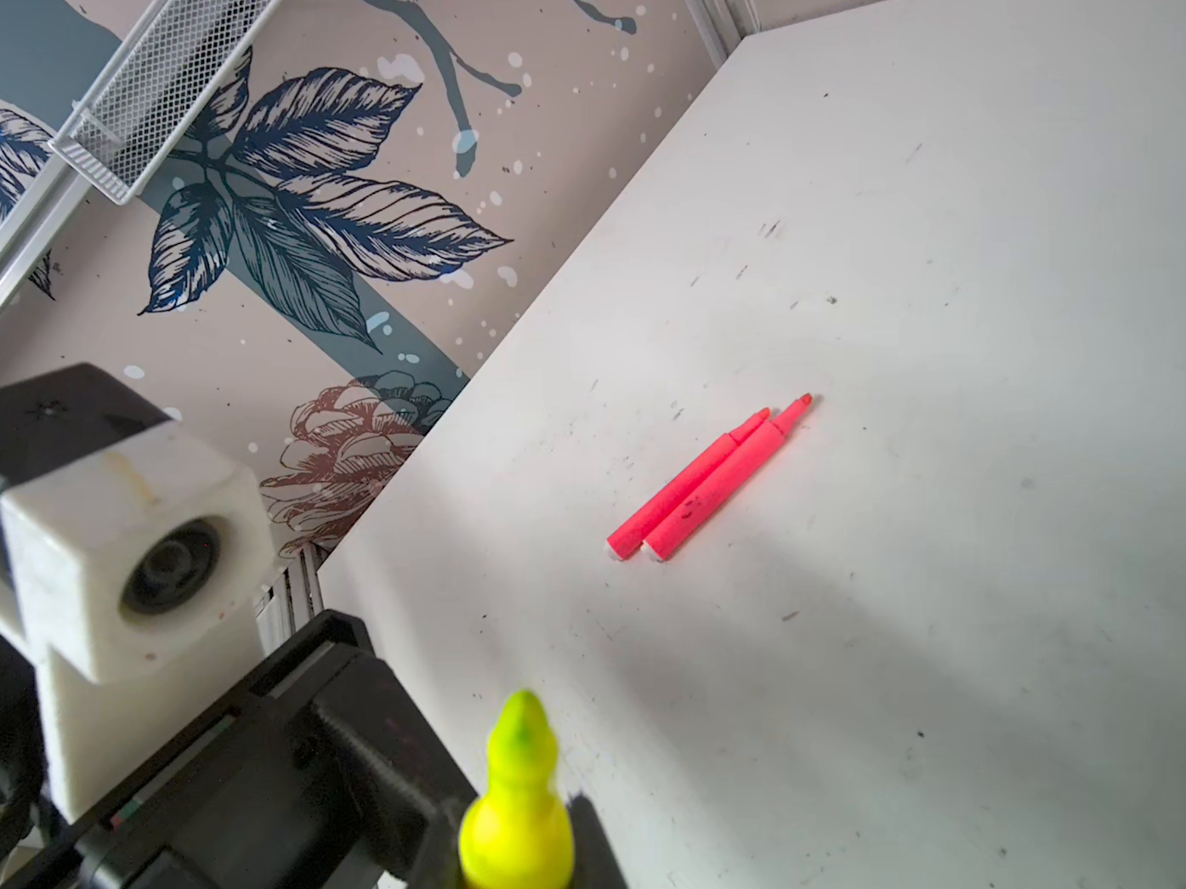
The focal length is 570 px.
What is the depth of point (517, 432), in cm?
51.3
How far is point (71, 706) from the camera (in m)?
0.110
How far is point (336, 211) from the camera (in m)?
0.572
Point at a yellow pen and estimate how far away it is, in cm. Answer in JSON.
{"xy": [514, 828], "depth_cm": 6.9}
